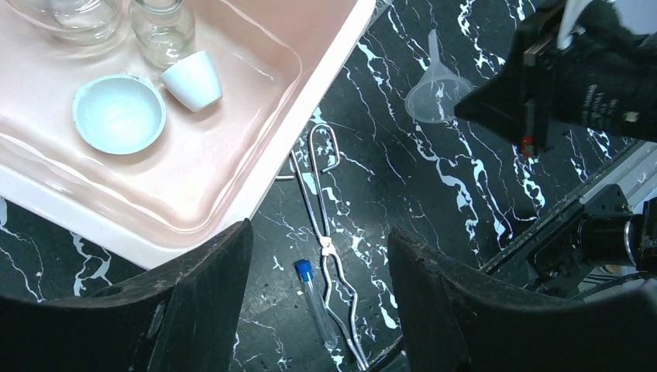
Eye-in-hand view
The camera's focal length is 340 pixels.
Which would the camera see as farther away: the blue-capped test tube or the small white cup? -> blue-capped test tube
How wide do my fingers need to spread to hold the small white cup? [cm] Leave out the unit. -> 4.0
Compare the depth of the pink tub and the white round dish. Which is farther? -> white round dish
